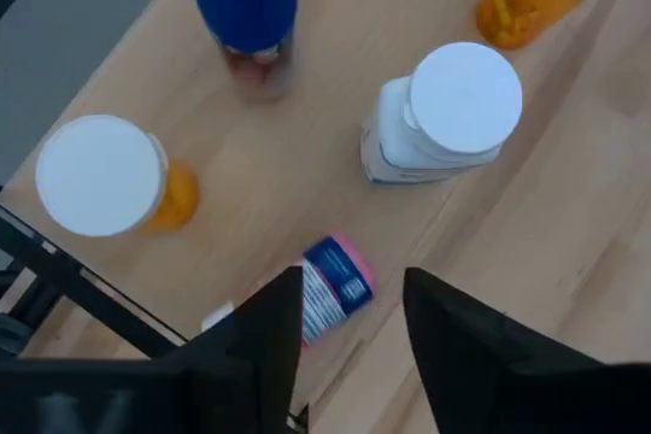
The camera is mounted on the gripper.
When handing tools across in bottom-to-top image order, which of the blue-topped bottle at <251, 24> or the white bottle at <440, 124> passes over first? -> The white bottle
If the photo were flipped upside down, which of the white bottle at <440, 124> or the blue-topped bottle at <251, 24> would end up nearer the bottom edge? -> The blue-topped bottle
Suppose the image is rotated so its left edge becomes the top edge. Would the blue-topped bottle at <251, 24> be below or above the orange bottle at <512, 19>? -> Above
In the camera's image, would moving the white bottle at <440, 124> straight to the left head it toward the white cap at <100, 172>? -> Yes
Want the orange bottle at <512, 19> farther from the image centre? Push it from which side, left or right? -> Left
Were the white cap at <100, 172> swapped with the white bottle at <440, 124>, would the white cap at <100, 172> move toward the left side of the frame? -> No
